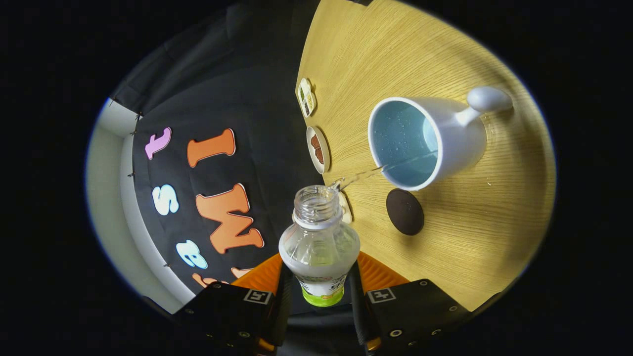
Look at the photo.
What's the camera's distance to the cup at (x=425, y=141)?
6.8 inches
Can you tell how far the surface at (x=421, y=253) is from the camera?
10.8 inches
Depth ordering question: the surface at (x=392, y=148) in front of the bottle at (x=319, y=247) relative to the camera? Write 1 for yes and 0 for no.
0
